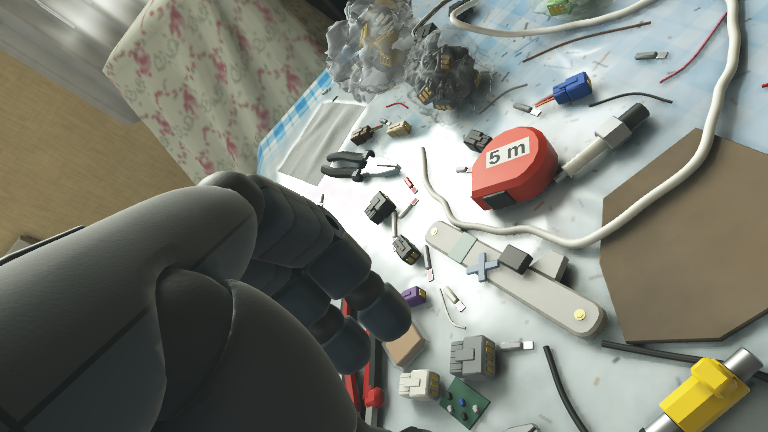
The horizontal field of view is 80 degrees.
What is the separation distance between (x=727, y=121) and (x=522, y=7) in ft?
0.953

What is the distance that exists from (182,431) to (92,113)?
168.6 cm

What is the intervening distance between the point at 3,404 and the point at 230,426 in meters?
0.030

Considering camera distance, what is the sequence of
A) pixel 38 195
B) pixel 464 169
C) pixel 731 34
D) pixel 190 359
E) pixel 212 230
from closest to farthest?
pixel 190 359, pixel 212 230, pixel 731 34, pixel 464 169, pixel 38 195

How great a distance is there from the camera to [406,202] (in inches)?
19.77

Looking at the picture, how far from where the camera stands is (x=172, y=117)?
1.046m

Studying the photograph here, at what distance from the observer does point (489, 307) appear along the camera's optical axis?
36.9 centimetres

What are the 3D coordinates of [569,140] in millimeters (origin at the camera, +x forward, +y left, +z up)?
(396, -160, 65)

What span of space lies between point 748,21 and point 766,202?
6.21 inches

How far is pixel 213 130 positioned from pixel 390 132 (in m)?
0.627

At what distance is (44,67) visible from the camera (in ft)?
4.136

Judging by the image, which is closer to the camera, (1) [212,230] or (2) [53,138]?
(1) [212,230]

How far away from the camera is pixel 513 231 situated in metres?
0.382

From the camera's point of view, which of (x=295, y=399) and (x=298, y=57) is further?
(x=298, y=57)

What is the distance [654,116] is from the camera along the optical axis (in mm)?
353

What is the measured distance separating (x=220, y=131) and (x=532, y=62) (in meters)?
0.758

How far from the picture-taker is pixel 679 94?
348mm

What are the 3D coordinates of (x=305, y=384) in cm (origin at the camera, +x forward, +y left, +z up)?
(7.4, 1.3, -2.7)

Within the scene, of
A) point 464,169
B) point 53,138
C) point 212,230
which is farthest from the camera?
point 53,138

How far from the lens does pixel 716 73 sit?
1.105 feet

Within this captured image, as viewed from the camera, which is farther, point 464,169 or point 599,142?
point 464,169

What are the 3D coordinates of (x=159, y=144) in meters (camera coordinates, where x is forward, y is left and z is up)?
(1.570, 0.766, 0.244)

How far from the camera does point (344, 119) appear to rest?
0.686 meters
